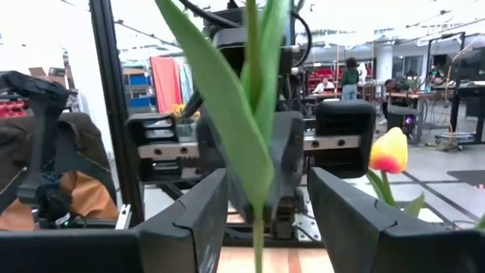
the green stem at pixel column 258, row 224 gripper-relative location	Left: 0.00 m; down: 0.03 m; forward: 0.00 m.
